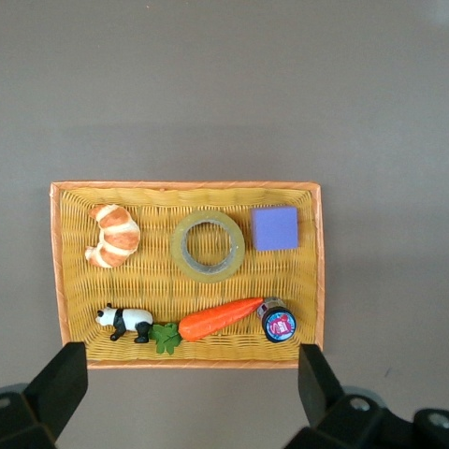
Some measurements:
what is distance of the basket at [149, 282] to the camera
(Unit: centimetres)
59.7 cm
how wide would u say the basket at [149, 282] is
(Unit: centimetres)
27.8 cm
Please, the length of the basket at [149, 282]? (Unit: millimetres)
397 mm
